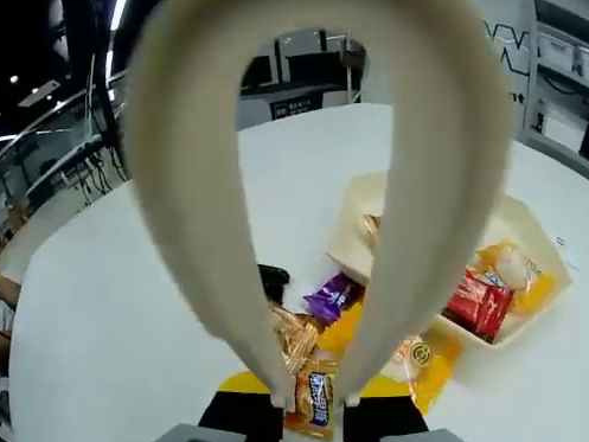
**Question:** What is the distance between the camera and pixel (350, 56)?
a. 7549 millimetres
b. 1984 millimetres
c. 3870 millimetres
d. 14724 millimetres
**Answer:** b

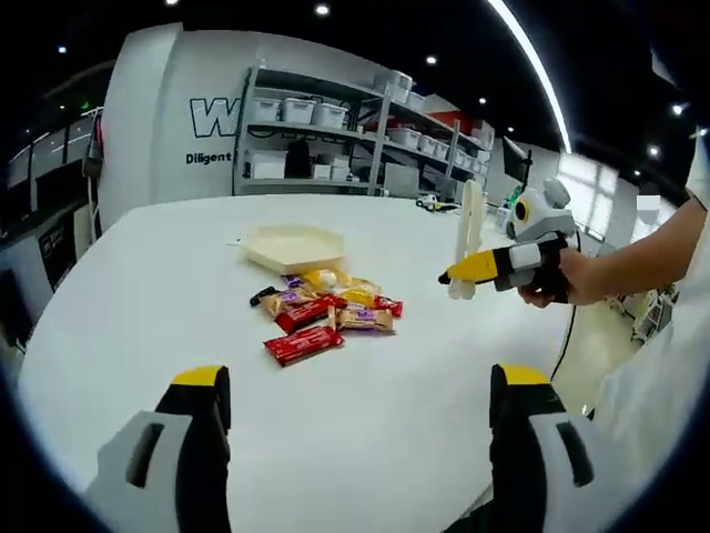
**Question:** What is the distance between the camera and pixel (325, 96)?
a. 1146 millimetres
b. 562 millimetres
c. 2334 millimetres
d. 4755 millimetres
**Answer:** c

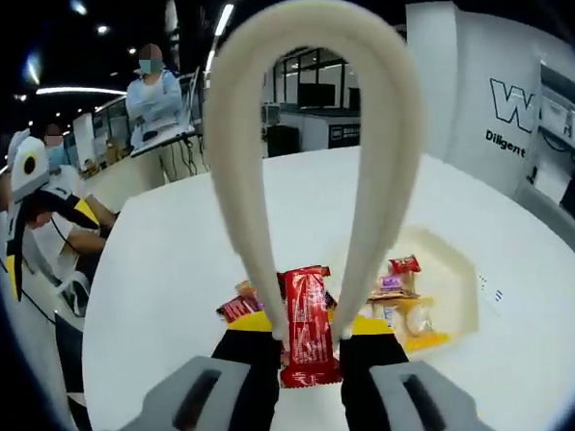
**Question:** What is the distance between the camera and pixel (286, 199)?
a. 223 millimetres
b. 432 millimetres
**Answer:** b

